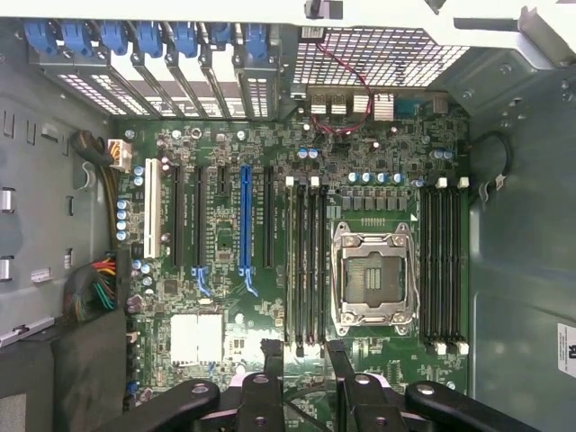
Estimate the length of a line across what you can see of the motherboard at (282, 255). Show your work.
Physical size ≈ 30.3 cm
Edge pixels: (133, 260), (467, 250)
Apparent size = √((467 - 133)² + (260 - 250)²) = 334 px
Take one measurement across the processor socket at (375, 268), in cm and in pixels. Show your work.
Physical size ≈ 8.3 cm
Edge pixels: (375, 233), (375, 325)
Apparent size = 325 - 233 = 92 px
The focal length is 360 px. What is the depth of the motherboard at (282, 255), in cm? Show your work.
Distance from the camera = focal length · physical size / apparent size = 360 · 30.3 / 334 = 32.7 cm
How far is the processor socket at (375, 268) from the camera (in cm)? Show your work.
Distance from the camera = focal length · physical size / apparent size = 360 · 8.3 / 92 = 32.5 cm
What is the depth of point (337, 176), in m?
0.325
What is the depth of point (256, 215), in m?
0.321
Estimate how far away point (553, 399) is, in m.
0.230
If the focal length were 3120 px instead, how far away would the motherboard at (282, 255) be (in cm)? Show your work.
Distance from the camera = focal length · physical size / apparent size = 3120 · 30.3 / 334 = 283.0 cm
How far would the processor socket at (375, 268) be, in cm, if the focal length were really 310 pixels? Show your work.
Distance from the camera = focal length · physical size / apparent size = 310 · 8.3 / 92 = 28.0 cm
